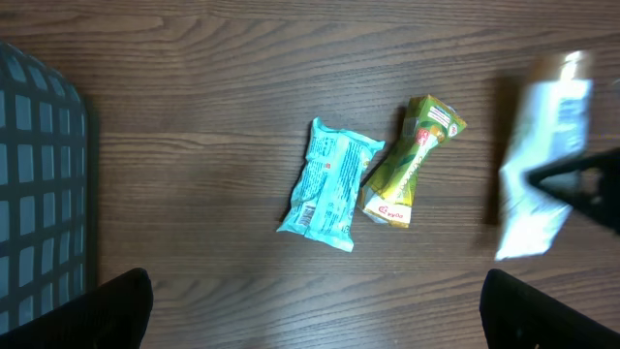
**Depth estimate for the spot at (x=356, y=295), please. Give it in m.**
0.365

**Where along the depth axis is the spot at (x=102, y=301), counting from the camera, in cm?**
7.5

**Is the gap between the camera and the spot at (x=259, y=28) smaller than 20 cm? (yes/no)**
No

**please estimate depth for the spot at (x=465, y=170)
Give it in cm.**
36.5

